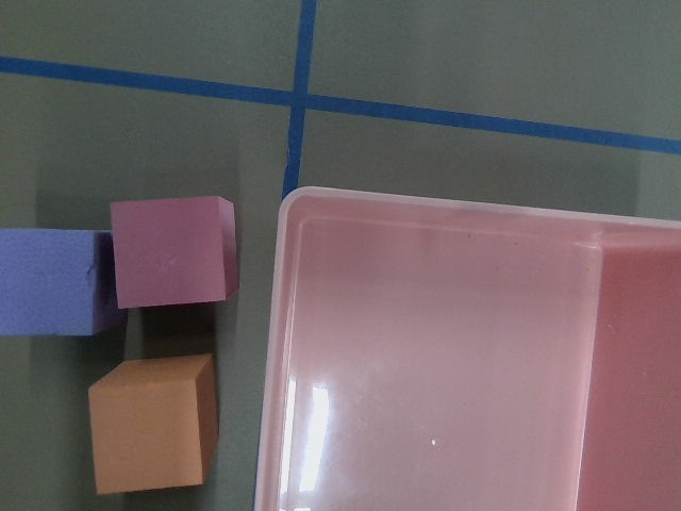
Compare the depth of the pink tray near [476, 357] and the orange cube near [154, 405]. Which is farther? The pink tray
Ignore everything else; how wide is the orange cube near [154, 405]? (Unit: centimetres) Roughly 7.5cm
